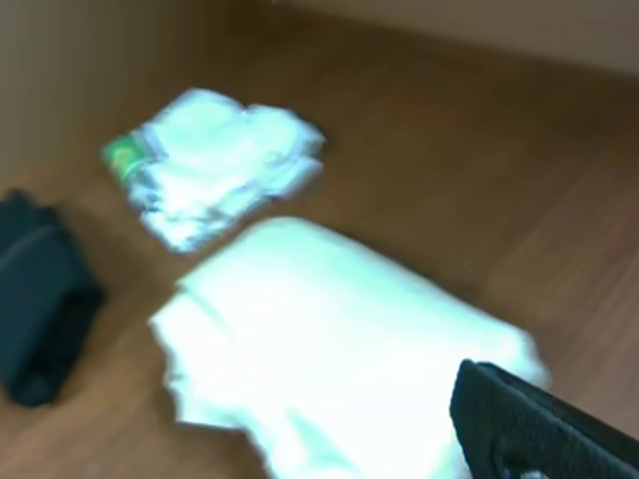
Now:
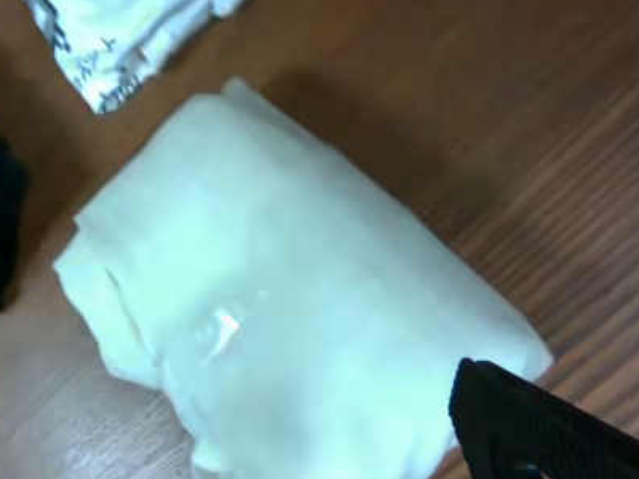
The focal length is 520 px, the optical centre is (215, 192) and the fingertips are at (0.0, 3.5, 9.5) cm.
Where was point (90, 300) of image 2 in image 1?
[184, 340]
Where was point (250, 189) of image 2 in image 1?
[319, 255]
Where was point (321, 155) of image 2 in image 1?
[364, 249]
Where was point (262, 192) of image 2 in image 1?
[326, 263]
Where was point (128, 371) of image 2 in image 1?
[208, 403]
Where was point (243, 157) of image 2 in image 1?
[313, 239]
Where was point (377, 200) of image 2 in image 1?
[406, 271]
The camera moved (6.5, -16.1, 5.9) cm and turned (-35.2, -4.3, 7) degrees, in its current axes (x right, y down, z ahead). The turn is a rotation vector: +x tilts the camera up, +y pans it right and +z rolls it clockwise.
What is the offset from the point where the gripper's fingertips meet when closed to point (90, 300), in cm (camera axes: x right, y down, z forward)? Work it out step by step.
Same point in image 1: (184, 340)
Lens distortion: small
Corrected for the turn = (184, 340) rotated by (35.2, 4.3, -7) degrees = (222, 11)
Parallax in y = 11 - 300 = -289 px
Pixels from centre = 11 - 192 = -181 px
Depth = (focal length · move down - pixels from centre · move ahead) / parallax = (520 · (-16.1) - (-181) · 5.9) / (-289) = (-8372 - (-1067.9)) / (-289) = -7304.1 / (-289) = 25.3 cm
Right of the camera = (x - centre x) · depth / focal length = (90 - 215) · 25.3 / 520 = -6.1 cm
Down from the camera = (y - centre y) · depth / focal length = (300 - 192) · 25.3 / 520 = 5.3 cm
Offset = (right, down, depth) - fingertips = (-6.1, 5.3, 25.3) - (0.0, 3.5, 9.5) = (-6.1, 1.8, 15.8) cm
Would closing now pinch that exact spot? no
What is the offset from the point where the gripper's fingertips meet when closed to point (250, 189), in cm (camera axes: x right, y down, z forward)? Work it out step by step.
Same point in image 1: (319, 255)
Lens distortion: small
Corrected for the turn = (319, 255) rotated by (35.2, 4.3, -7) degrees = (365, -109)
Parallax in y = -109 - 189 = -298 px
Pixels from centre = -109 - 192 = -301 px
Depth = (focal length · move down - pixels from centre · move ahead) / parallax = (520 · (-16.1) - (-301) · 5.9) / (-298) = (-8372 - (-1775.9)) / (-298) = -6596.1 / (-298) = 22.1 cm
Right of the camera = (x - centre x) · depth / focal length = (250 - 215) · 22.1 / 520 = 1.5 cm
Down from the camera = (y - centre y) · depth / focal length = (189 - 192) · 22.1 / 520 = -0.1 cm
Offset = (right, down, depth) - fingertips = (1.5, -0.1, 22.1) - (0.0, 3.5, 9.5) = (1.5, -3.6, 12.6) cm
Would closing now pinch that exact spot? no
